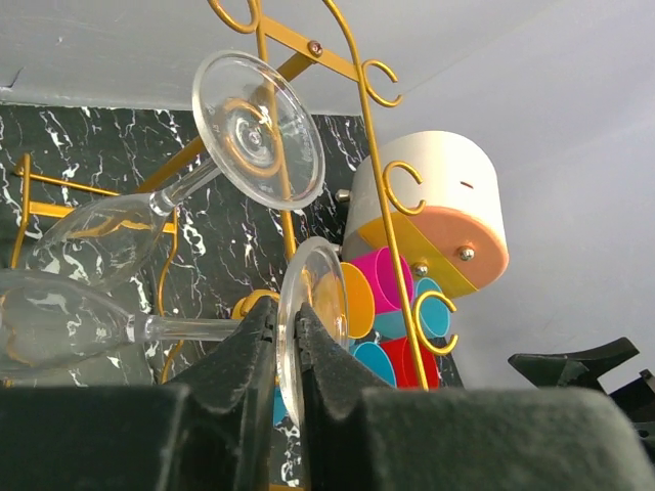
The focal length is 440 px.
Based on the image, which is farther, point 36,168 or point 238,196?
point 238,196

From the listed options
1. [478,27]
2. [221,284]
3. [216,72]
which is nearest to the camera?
[216,72]

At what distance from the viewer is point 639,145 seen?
0.774 m

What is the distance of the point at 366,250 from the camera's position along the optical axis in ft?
2.234

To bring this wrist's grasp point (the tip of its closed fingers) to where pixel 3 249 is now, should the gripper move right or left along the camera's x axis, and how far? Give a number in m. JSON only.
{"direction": "left", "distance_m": 0.282}

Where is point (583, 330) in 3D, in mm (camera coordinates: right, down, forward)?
(486, 163, 877)

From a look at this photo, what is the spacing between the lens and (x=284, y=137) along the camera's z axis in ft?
0.594

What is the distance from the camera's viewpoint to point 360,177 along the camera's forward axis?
751mm

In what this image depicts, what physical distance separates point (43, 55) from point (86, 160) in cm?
11.1

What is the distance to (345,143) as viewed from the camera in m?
0.898

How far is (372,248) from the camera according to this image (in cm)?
67.3

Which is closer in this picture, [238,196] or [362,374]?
[362,374]

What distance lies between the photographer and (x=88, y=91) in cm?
47.8

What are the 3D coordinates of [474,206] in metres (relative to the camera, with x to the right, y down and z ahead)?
(0.199, -0.054, 0.622)

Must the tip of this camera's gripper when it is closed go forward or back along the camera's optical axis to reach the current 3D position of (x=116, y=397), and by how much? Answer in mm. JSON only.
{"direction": "back", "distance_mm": 117}

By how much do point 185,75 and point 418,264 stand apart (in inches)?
16.60

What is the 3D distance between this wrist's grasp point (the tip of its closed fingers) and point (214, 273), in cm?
43.0

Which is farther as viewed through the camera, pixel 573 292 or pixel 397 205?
pixel 573 292

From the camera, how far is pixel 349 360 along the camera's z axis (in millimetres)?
89

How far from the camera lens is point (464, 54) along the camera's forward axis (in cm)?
87.5

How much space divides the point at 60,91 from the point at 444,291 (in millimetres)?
599

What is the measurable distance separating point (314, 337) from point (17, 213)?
1.374 ft

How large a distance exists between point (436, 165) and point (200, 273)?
0.367 m

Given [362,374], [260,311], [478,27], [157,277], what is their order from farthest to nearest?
[478,27] > [157,277] > [260,311] > [362,374]

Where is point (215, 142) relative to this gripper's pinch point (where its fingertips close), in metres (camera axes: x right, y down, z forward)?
(-0.025, -0.056, 0.006)

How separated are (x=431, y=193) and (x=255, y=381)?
573 mm

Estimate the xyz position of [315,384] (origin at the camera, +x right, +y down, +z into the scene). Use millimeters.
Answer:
(-2, 24, 75)
